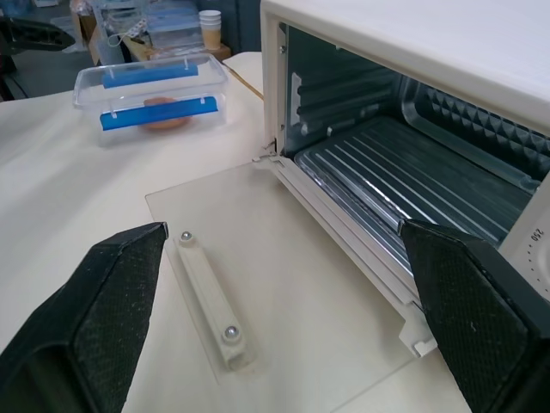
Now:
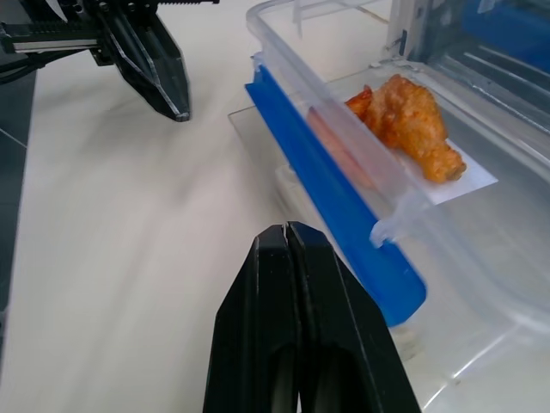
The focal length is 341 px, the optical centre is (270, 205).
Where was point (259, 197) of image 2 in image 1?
[170, 264]
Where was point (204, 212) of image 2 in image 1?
hidden
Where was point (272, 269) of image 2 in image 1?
on the gripper
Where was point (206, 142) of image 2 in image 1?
[138, 221]
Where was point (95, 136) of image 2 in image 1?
[53, 213]
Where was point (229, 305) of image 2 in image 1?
on the gripper
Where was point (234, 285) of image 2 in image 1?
on the gripper
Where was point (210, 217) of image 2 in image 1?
hidden
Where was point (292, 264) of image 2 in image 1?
on the gripper
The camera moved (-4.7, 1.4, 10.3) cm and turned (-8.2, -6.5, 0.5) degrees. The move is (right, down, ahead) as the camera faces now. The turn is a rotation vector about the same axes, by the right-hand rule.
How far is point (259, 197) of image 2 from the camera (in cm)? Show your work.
Match in image 1: (170, 264)
Lens distortion: small
Corrected for the turn = (170, 264) rotated by (8.2, 6.5, -0.5) degrees = (212, 214)
Disparity in x = 212 - 259 = -47 px
Pixels from centre = 212 - 270 = -58 px
Depth = (focal length · move right - pixels from centre · move ahead) / disparity = (341 · (-4.7) - (-58) · 10.3) / (-47) = (-1602.7 - (-597.4)) / (-47) = -1005.3 / (-47) = 21.4 cm
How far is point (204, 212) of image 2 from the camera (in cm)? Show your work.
Match in image 1: hidden, so can't triangulate
Depth by eye ≈ 20.8 cm
